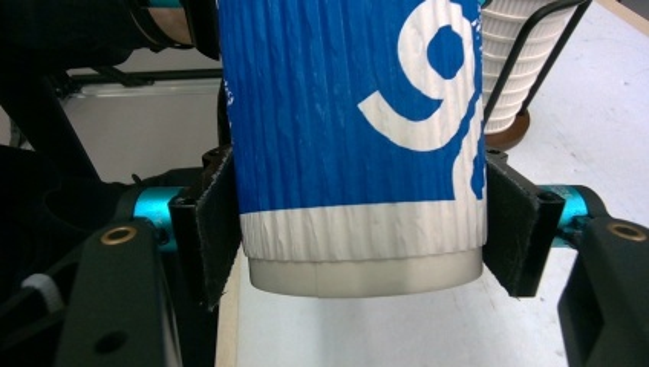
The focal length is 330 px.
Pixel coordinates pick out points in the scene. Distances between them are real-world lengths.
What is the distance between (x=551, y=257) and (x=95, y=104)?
5.526 feet

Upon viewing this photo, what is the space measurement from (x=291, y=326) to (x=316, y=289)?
14.9 cm

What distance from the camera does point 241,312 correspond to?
8.42 inches

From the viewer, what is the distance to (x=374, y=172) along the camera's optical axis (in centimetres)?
7.1

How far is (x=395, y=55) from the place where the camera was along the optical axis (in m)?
0.069

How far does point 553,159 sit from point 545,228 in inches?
10.55

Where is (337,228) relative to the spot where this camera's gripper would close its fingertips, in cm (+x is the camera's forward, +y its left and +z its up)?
(-4.0, 0.6, -0.3)

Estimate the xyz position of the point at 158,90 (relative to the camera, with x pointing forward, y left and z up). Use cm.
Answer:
(146.4, 73.5, 40.7)

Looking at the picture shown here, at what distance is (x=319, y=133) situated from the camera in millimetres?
72

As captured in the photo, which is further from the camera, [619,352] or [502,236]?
[502,236]

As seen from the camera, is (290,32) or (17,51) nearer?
(290,32)

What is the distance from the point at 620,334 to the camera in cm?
5.3

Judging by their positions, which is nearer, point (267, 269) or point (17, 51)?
point (267, 269)

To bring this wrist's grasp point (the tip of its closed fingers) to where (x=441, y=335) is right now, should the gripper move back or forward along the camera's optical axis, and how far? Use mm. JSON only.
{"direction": "forward", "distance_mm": 91}

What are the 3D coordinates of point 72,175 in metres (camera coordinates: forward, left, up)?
(0.459, 0.350, 0.011)

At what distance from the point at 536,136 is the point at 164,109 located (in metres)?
1.399

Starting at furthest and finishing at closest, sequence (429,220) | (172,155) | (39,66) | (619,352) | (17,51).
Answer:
(172,155) > (39,66) > (17,51) > (429,220) > (619,352)

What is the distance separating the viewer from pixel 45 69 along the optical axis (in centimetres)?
35.6

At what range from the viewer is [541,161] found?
292 millimetres

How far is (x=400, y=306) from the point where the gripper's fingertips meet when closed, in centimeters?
13.3

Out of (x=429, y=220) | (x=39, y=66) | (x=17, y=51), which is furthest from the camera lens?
(x=39, y=66)

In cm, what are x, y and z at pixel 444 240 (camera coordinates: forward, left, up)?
(7.5, -2.7, -1.3)

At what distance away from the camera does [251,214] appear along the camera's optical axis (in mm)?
81

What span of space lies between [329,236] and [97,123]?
158.2 centimetres

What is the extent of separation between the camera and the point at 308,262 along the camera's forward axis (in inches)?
2.98

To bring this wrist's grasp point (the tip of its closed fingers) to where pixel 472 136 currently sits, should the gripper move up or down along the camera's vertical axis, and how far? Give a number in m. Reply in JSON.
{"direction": "up", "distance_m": 0.017}

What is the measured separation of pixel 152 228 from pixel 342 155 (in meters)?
0.044
